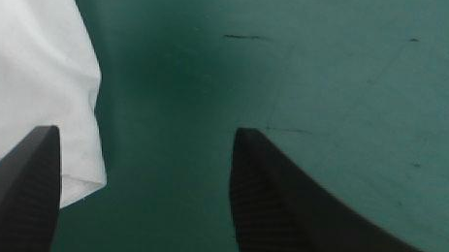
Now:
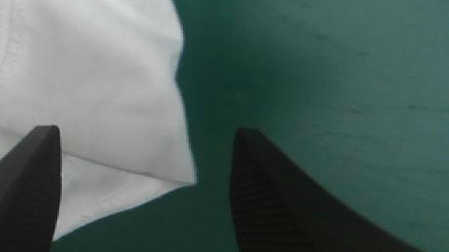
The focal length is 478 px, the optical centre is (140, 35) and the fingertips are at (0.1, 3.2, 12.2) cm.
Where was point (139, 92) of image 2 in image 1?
[65, 117]
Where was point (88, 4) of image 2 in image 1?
[30, 52]
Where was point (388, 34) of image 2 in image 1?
[250, 75]
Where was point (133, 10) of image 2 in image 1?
[63, 56]
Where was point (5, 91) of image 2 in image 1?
out of view
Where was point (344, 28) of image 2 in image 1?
[219, 70]
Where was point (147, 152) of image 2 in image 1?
[72, 162]
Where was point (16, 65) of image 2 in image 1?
out of view
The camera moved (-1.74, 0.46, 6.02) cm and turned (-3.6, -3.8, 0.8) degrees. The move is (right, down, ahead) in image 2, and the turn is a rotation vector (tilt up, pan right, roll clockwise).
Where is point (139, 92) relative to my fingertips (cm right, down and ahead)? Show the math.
In image 1: (65, 117)
Lens distortion: small
Without the rotation = (65, 117) rotated by (3.6, 3.8, -0.8) degrees = (99, 87)
Shift in x = 99 - 139 = -40 px
Pixels from centre = 99 - 140 = -41 px
Depth = (focal length · move right - pixels from centre · move ahead) / shift = (478 · (-1.74) - (-41) · 6.02) / (-40) = (-831.72 - (-246.82)) / (-40) = -584.9 / (-40) = 14.6 cm
Right of the camera = (x - centre x) · depth / focal length = (139 - 140) · 14.6 / 478 = 0.0 cm
Down from the camera = (y - centre y) · depth / focal length = (92 - 35) · 14.6 / 478 = 1.7 cm
Offset = (right, down, depth) - fingertips = (0.0, 1.7, 14.6) - (0.1, 3.2, 12.2) = (-0.1, -1.5, 2.4) cm
Would closing now pinch that exact spot? no
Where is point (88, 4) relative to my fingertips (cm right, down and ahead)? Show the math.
In image 1: (30, 52)
Lens distortion: small
Without the rotation = (30, 52) rotated by (3.6, 3.8, -0.8) degrees = (63, 23)
Shift in x = 63 - 88 = -25 px
Pixels from centre = 63 - 140 = -77 px
Depth = (focal length · move right - pixels from centre · move ahead) / shift = (478 · (-1.74) - (-77) · 6.02) / (-25) = (-831.72 - (-463.54)) / (-25) = -368.18 / (-25) = 14.7 cm
Right of the camera = (x - centre x) · depth / focal length = (88 - 140) · 14.7 / 478 = -1.6 cm
Down from the camera = (y - centre y) · depth / focal length = (4 - 35) · 14.7 / 478 = -1.0 cm
Offset = (right, down, depth) - fingertips = (-1.6, -1.0, 14.7) - (0.1, 3.2, 12.2) = (-1.7, -4.2, 2.5) cm
Would closing now pinch that exact spot? no
